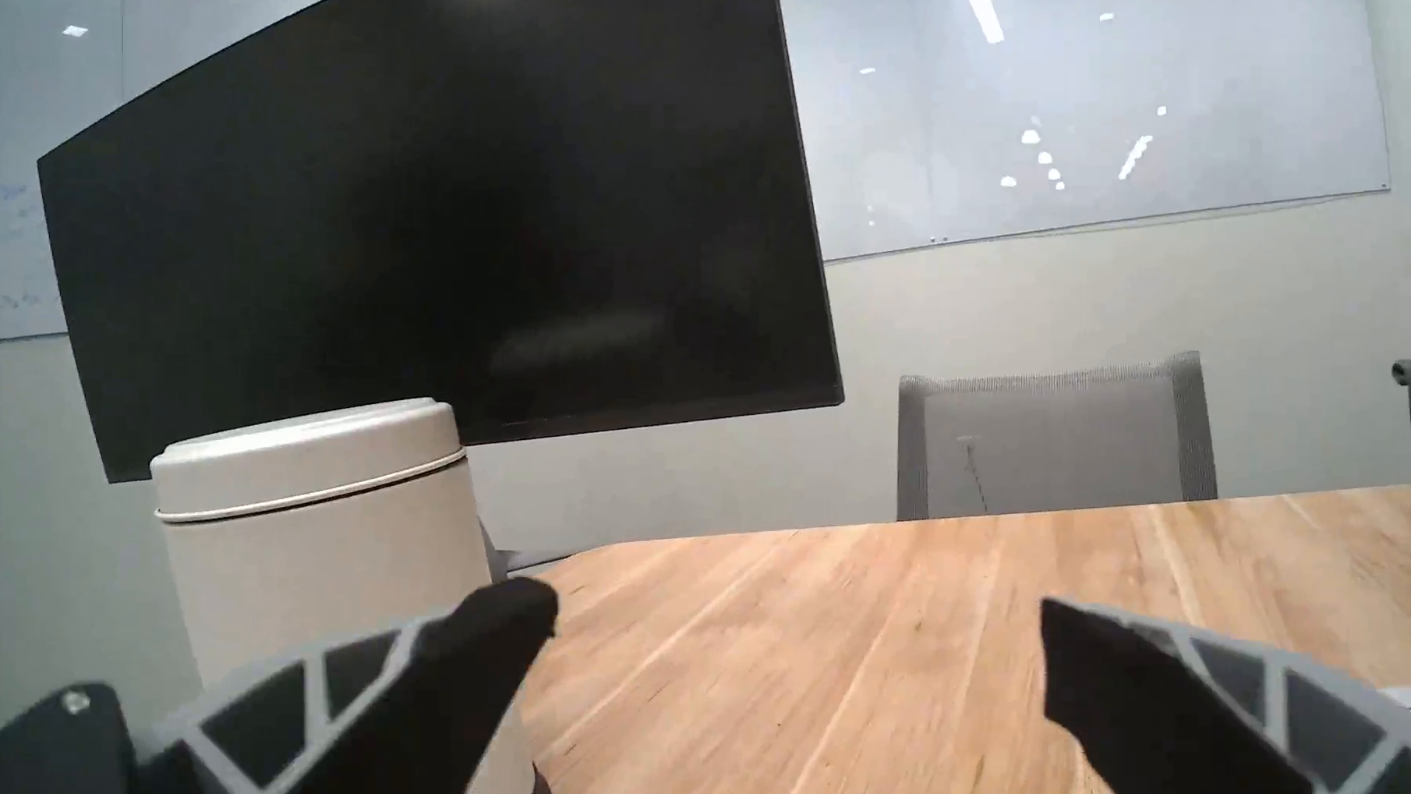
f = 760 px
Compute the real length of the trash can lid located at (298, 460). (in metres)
0.151 metres end to end.
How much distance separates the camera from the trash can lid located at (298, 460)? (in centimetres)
Roughly 33.7 centimetres from the viewpoint.
